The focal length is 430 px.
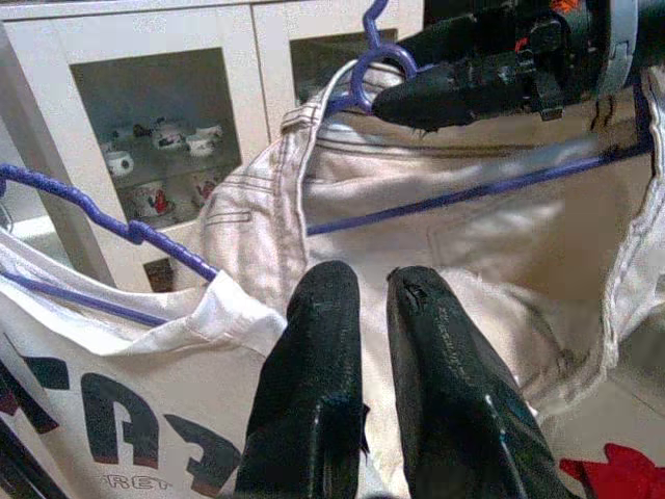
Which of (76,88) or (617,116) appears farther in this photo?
(76,88)

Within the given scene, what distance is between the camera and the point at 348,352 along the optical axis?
0.067m

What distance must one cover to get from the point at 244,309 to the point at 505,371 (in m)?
0.151

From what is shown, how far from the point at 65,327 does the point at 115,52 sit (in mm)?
585

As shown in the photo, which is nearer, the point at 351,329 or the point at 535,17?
the point at 351,329

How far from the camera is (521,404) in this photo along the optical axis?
61mm

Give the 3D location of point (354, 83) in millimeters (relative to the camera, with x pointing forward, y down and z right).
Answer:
(224, -91, 11)

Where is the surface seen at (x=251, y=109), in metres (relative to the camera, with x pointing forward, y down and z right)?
(0.798, -0.275, -0.158)

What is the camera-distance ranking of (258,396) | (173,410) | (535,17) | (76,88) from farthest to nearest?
(76,88) > (173,410) > (535,17) > (258,396)

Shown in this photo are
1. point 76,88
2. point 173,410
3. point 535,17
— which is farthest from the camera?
point 76,88

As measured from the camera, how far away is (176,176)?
89.4 cm

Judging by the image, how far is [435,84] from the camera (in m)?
0.196

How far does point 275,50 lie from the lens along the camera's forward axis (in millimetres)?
769

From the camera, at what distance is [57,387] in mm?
292

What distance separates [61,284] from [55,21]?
557 mm

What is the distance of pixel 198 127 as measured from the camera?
0.855 meters

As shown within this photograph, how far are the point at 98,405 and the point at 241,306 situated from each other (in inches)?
7.25

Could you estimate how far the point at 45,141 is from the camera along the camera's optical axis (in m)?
0.706

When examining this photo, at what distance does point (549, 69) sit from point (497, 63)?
23 millimetres

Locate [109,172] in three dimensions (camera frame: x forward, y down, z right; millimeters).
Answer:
(764, -150, -413)

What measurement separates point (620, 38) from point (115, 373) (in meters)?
0.323

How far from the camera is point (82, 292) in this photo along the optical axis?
252 millimetres

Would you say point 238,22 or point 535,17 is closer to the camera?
point 535,17
